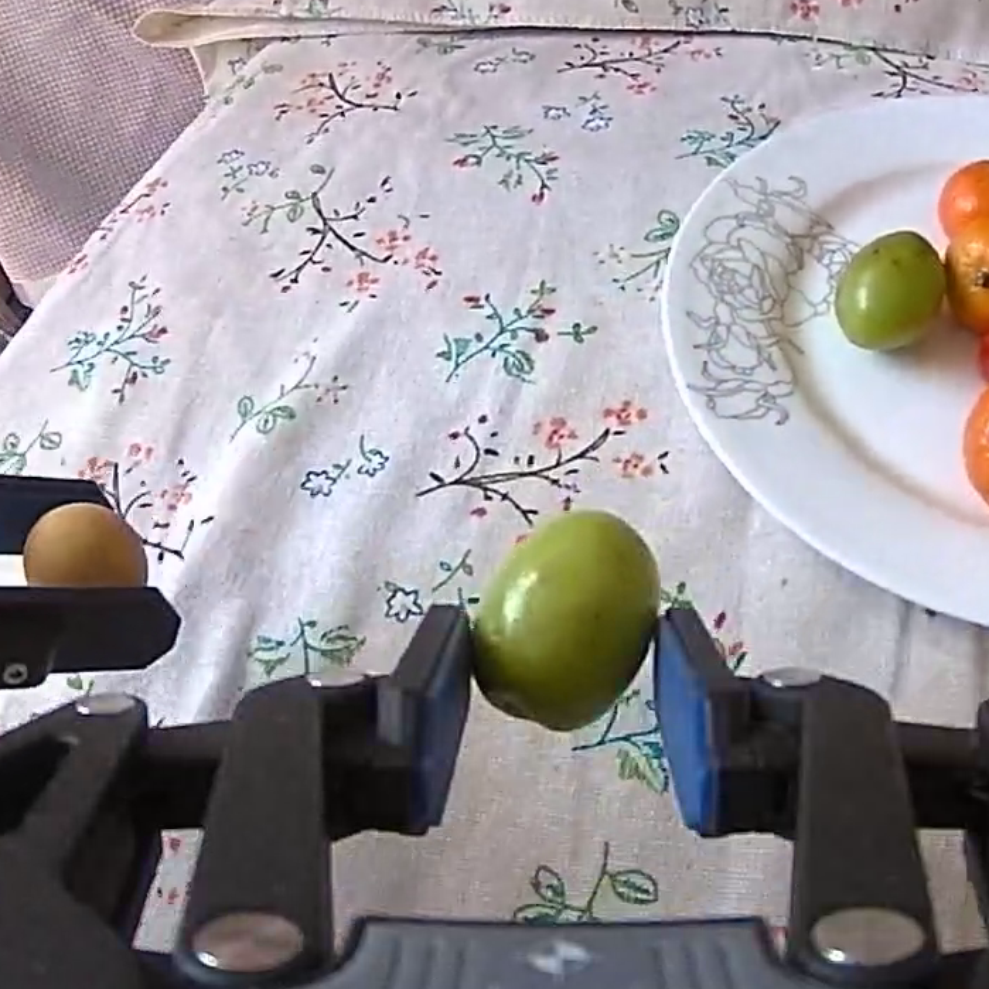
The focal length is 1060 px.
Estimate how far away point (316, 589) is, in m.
0.255
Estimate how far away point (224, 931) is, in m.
0.057
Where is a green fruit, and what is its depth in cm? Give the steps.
Position in the image: (566, 619)
Edge pixels: (524, 719), (609, 513)
Size in the image = √((609 - 524)² + (719 - 513)²) = 223 px
True size ≈ 3.1 cm
Distance = focal length · true size / size in the image = 1060 · 3.1 / 223 = 14.7 cm
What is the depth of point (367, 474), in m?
0.278
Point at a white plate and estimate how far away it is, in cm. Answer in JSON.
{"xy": [880, 488], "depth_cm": 24.0}
